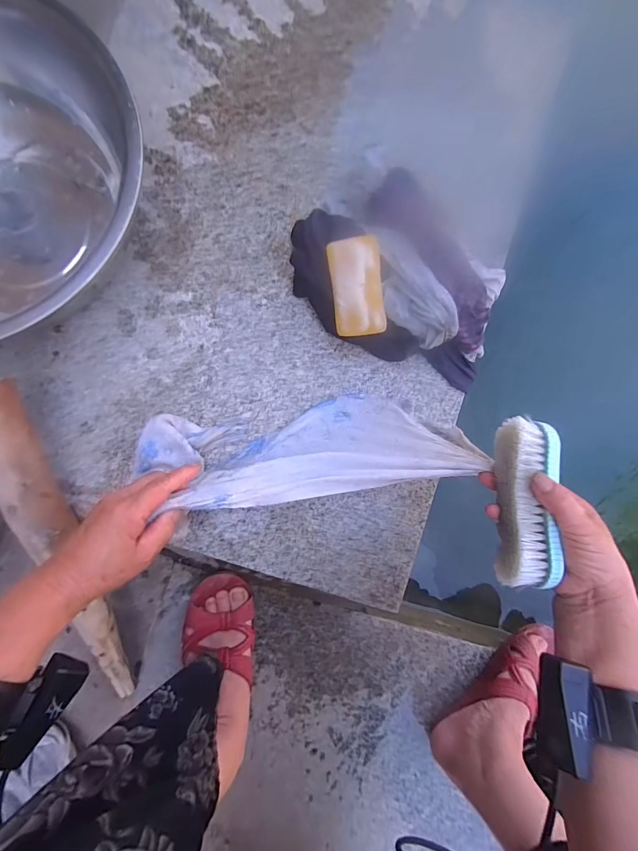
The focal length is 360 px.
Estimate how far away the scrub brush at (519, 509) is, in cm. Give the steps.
Opposite edges: (526, 418), (528, 587)
Physical size parallel to the image plane ≈ 16.0 cm
Size in pixels = √((528 - 526)² + (587 - 418)²) = 169 px
Depth = focal length × physical size / size in pixels = 360 × 16.0 / 169 = 34.1 cm
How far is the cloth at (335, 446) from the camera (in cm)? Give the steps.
Opposite edges: (135, 476), (469, 441)
Physical size parallel to the image plane ≈ 39.9 cm
Size in pixels = √((469 - 135)² + (476 - 441)²) = 336 px
Depth = focal length × physical size / size in pixels = 360 × 39.9 / 336 = 42.8 cm
